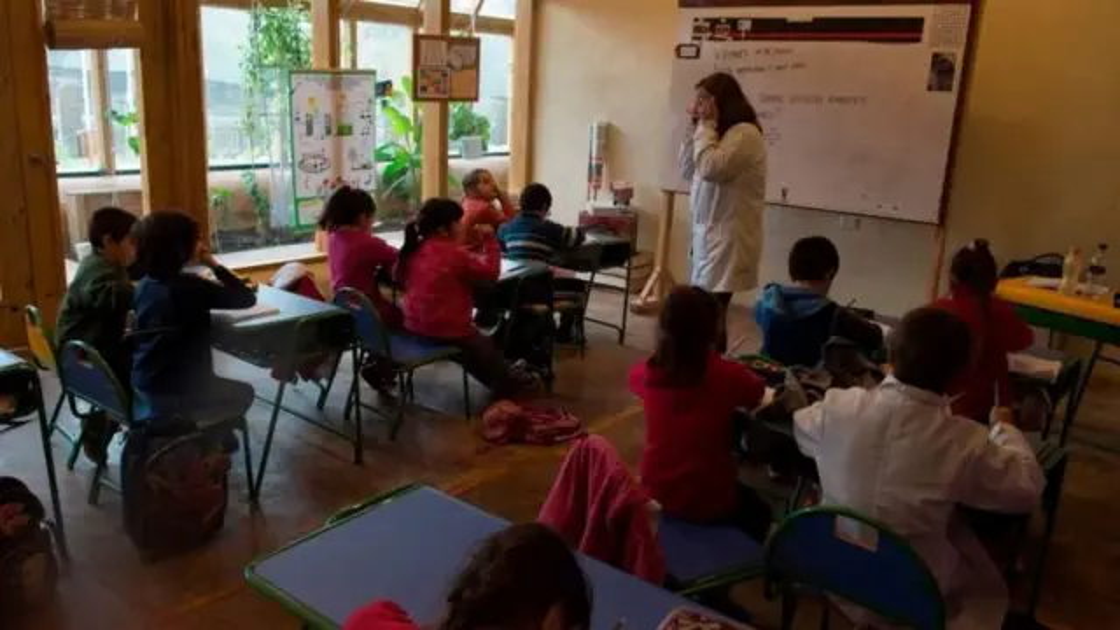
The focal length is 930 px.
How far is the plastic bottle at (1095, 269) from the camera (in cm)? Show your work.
Opposite edges: (1098, 243), (1093, 289)
True size ≈ 20.3 cm
Size in pixels = √((1098 − 1093)² + (289 − 243)²) = 46 px
Distance = focal length × true size / size in pixels = 930 × 20.3 / 46 = 410.4 cm
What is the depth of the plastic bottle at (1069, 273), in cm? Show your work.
Opposite edges: (1076, 247), (1067, 294)
True size ≈ 19.1 cm
Size in pixels = √((1076 − 1067)² + (294 − 247)²) = 48 px
Distance = focal length × true size / size in pixels = 930 × 19.1 / 48 = 370.1 cm
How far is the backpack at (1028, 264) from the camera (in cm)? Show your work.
Opposite edges: (1001, 267), (1063, 267)
True size ≈ 31.8 cm
Size in pixels = 1063 − 1001 = 62 px
Distance = focal length × true size / size in pixels = 930 × 31.8 / 62 = 477.0 cm
